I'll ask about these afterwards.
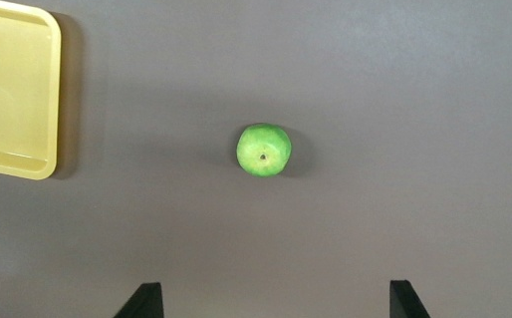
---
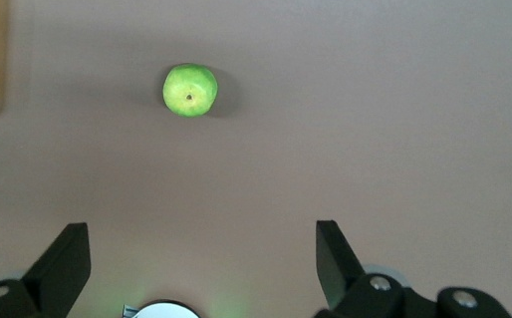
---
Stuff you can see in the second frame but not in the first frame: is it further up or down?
down

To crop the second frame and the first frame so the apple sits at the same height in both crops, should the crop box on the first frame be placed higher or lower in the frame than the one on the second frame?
lower

